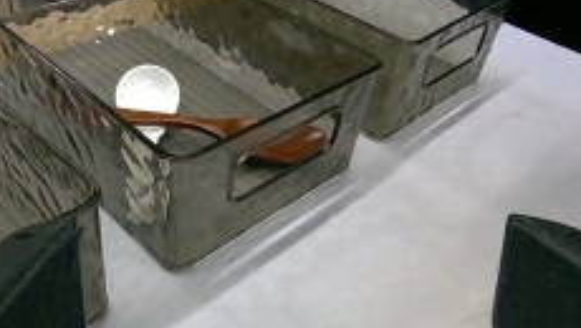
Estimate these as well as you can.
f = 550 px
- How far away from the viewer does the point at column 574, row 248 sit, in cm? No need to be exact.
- 8 cm
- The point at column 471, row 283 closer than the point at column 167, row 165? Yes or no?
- No
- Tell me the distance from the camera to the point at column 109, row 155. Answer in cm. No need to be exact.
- 27 cm
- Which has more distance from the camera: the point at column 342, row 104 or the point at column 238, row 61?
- The point at column 238, row 61
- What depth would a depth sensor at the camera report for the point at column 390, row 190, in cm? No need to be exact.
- 36 cm
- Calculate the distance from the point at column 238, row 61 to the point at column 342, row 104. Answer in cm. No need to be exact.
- 13 cm
